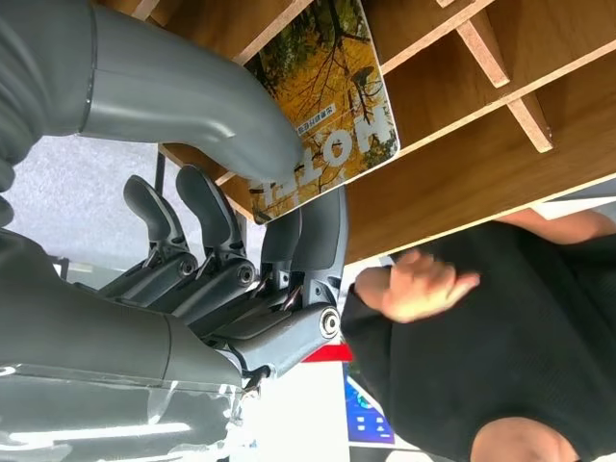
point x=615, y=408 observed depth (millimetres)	573
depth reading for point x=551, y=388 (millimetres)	599
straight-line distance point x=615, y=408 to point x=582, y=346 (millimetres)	88
